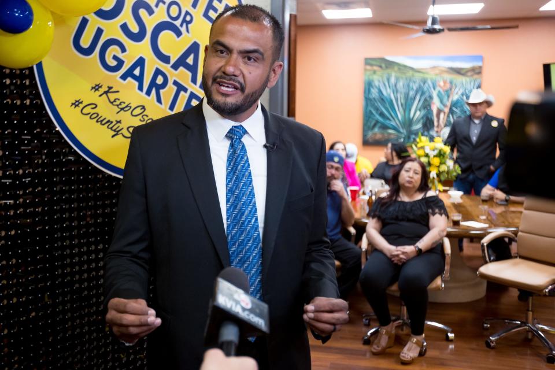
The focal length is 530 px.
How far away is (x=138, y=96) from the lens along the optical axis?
1.89 meters

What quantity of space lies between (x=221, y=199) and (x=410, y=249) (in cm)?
268

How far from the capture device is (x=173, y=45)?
1.94 metres

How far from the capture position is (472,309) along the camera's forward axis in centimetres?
458

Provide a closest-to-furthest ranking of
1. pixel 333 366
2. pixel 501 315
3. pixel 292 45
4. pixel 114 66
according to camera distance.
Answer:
1. pixel 114 66
2. pixel 292 45
3. pixel 333 366
4. pixel 501 315

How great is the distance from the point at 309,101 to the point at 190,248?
334 inches

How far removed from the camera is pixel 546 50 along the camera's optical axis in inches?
344

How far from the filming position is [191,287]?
1408 millimetres

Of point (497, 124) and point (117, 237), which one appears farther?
point (497, 124)

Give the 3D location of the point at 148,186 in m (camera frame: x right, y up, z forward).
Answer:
(-0.34, 0.00, 1.42)

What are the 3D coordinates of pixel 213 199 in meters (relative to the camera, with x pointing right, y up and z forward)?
(-0.17, -0.04, 1.40)

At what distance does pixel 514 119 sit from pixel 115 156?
1.62 m

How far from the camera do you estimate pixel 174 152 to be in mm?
1456

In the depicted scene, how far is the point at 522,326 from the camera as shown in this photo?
3.90m

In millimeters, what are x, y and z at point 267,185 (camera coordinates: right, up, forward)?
(-28, -2, 1459)

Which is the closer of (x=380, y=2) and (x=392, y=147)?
(x=392, y=147)

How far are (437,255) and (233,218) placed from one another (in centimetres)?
287

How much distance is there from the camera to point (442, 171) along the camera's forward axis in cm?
501

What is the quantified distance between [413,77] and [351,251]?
5.50m

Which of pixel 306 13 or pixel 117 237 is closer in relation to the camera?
pixel 117 237

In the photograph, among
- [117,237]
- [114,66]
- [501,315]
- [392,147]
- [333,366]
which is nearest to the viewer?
[117,237]

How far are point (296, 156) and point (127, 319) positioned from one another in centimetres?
66

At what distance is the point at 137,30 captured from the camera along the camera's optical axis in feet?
6.08
